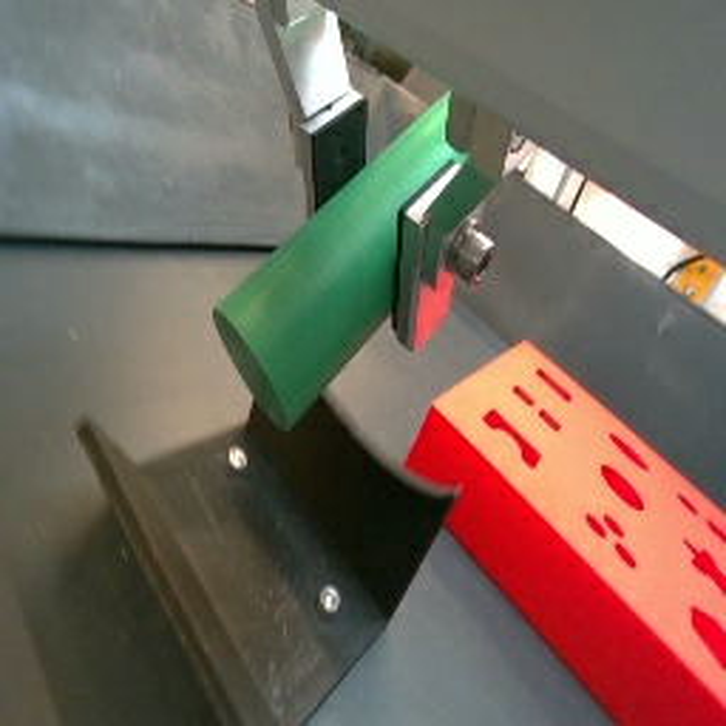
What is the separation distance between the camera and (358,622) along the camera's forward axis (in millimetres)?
212

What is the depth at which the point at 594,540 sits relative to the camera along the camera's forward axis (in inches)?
10.43

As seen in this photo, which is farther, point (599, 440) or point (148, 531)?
point (599, 440)

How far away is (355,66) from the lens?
1.991ft

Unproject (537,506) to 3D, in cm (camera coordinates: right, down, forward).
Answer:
(10.8, 6.4, 26.2)

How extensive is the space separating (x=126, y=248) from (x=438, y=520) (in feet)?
0.952

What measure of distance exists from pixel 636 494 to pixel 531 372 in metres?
0.113

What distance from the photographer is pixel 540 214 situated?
0.574 m

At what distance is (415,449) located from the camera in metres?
0.303

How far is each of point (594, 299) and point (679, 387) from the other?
0.381ft

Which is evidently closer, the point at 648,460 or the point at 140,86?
the point at 140,86

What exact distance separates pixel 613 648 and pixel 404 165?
0.236 m

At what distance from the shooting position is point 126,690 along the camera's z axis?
160mm

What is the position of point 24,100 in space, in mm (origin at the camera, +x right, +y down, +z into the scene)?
(-226, -134, 299)

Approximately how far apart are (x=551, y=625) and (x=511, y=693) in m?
0.049

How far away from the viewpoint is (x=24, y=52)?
0.996 ft

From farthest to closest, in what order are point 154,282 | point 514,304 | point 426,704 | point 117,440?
point 514,304 > point 154,282 > point 117,440 > point 426,704

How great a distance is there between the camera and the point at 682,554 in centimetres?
30.2

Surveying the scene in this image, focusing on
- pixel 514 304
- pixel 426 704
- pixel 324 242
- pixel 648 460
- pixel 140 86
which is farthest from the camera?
pixel 514 304

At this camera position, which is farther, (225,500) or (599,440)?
(599,440)

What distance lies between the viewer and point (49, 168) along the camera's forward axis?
30.6cm

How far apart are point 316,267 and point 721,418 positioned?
1.771 feet

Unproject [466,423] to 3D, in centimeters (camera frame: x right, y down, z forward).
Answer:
(7.3, 3.0, 29.1)
